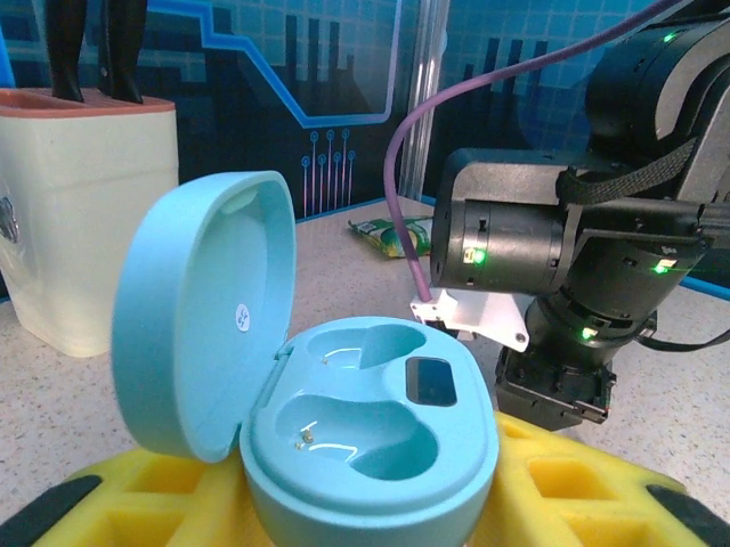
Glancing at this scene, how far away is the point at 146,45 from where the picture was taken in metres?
0.50

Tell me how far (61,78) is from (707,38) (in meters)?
0.40

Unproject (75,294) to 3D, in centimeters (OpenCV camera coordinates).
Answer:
(-23.1, 1.7, 35.2)

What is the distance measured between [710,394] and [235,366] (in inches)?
18.79

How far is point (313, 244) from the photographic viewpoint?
641mm

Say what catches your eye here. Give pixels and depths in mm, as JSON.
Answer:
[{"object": "charging case", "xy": [376, 446], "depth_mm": 71}]

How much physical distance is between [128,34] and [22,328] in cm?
28.1

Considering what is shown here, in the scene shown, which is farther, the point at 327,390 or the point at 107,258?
the point at 107,258

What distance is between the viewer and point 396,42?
79.4 cm

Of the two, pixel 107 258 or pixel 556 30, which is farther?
pixel 556 30

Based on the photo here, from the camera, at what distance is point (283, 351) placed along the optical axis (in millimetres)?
89

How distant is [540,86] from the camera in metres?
0.74

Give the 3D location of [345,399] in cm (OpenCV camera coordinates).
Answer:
(-0.3, 2.1, 7.3)

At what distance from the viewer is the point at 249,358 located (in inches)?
3.37

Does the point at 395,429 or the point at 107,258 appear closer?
the point at 395,429

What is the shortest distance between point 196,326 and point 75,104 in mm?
353

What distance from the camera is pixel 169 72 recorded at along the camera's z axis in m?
0.53

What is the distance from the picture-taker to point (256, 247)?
0.09 m
